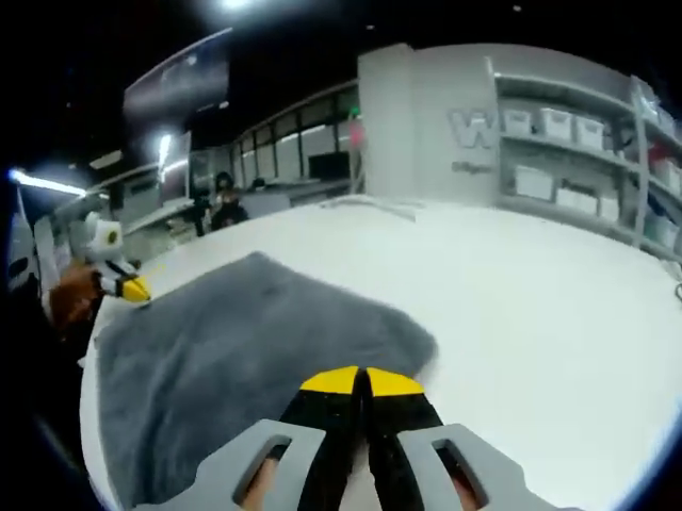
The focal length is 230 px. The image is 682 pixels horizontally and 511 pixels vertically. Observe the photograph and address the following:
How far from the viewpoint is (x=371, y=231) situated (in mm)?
526

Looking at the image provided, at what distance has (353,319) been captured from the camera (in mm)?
211

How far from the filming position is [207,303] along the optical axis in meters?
0.246

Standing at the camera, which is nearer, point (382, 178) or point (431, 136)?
point (431, 136)

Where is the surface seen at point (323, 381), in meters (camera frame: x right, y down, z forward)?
(-0.013, 0.052, 0.089)

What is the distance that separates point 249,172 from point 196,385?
6243mm

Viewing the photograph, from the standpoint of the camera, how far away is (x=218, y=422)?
0.349 feet

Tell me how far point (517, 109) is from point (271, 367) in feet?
9.094

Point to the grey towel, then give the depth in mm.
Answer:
[245, 341], 186 mm

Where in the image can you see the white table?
[533,287]

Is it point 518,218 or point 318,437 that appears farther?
point 518,218

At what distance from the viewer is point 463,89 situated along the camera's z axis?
5.718 ft

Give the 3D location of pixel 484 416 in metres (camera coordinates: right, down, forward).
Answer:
(0.091, 0.107, 0.112)

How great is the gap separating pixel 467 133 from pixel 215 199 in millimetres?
3491

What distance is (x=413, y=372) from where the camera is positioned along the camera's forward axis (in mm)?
149

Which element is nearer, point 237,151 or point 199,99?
point 199,99

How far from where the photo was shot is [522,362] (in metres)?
0.146

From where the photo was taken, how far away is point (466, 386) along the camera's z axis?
0.460 feet

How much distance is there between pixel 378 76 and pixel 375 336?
307.8cm
